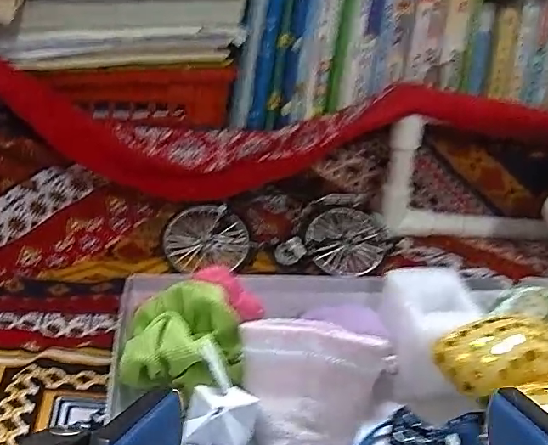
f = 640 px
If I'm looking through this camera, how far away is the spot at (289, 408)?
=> 28.7 cm or so.
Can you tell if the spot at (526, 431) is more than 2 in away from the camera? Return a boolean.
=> True
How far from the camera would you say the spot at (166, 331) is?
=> I'd say 31.0 cm.
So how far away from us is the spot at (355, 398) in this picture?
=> 29.1 cm from the camera.
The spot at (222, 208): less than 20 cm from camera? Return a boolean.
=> False
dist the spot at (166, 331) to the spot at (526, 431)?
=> The distance is about 22.5 cm.
